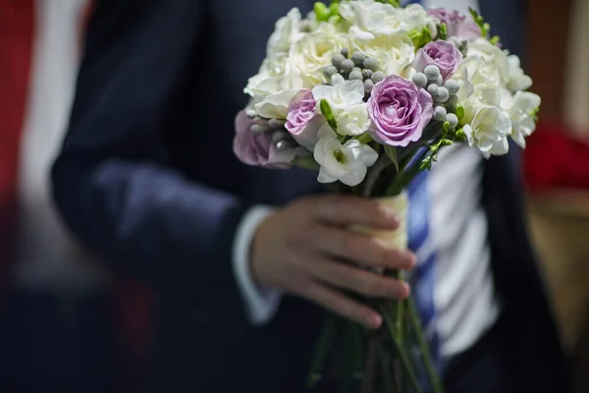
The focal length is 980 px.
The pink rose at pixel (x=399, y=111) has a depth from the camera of 90.9 cm.
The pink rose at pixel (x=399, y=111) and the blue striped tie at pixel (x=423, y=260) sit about 33.4 cm from each other.
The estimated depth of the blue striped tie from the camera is 119.7 cm.
